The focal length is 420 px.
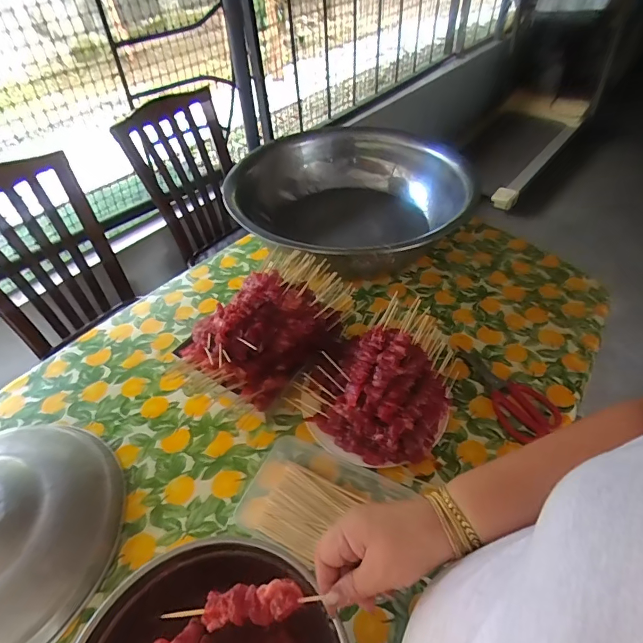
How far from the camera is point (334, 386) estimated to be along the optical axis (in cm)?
73.5

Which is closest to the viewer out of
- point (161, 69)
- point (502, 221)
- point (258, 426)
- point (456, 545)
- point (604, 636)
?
point (604, 636)

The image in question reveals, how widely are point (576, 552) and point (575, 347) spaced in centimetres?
76.8

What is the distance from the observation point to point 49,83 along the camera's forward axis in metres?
1.238

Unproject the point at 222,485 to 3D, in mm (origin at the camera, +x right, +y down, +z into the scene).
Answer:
(-159, 263, 679)

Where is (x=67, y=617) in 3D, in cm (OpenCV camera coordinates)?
(-33.2, 38.6, 55.3)

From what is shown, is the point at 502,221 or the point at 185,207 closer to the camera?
the point at 185,207

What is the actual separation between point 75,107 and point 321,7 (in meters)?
1.316

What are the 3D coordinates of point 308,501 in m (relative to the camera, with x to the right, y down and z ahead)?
(-0.019, 0.270, 0.636)

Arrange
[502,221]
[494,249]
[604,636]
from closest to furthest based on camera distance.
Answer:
1. [604,636]
2. [494,249]
3. [502,221]

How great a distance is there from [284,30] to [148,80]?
0.697m

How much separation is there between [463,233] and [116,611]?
3.493ft

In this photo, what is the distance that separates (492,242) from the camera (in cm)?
111.3

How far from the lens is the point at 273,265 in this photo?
1072 millimetres

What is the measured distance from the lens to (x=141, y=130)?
1.382 m

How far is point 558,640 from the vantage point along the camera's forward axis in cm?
17.8

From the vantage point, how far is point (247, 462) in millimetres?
708

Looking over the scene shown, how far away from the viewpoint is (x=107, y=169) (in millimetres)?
1498

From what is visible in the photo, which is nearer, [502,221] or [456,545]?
[456,545]

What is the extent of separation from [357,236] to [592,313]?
0.618m

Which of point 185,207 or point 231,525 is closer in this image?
point 231,525

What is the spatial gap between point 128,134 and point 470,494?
141.6cm

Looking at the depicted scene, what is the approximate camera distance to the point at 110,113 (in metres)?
1.402
